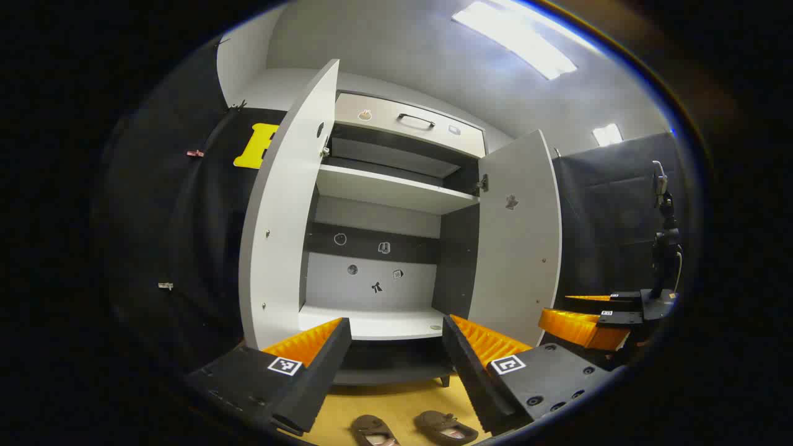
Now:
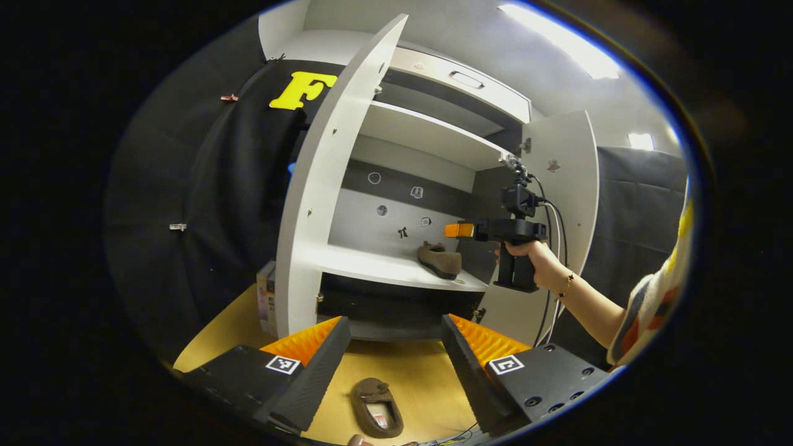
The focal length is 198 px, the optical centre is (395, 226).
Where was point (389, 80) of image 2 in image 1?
[338, 135]
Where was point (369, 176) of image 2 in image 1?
[335, 238]
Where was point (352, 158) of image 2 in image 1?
[316, 219]
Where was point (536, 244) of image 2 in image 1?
moved
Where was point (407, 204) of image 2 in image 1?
[376, 260]
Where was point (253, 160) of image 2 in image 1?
[224, 222]
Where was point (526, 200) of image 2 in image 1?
moved
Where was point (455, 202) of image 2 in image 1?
[424, 251]
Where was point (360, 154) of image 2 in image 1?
[322, 216]
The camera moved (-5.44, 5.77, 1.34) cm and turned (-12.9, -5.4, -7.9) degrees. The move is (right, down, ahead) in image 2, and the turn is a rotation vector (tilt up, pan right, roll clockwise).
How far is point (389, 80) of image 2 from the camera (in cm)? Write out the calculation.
Same point in image 1: (338, 135)
Lens distortion: too large to triangulate
Depth ~ 44.1 cm
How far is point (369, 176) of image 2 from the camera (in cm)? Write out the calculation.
Same point in image 1: (335, 238)
Lens distortion: too large to triangulate
Depth ~ 68.1 cm
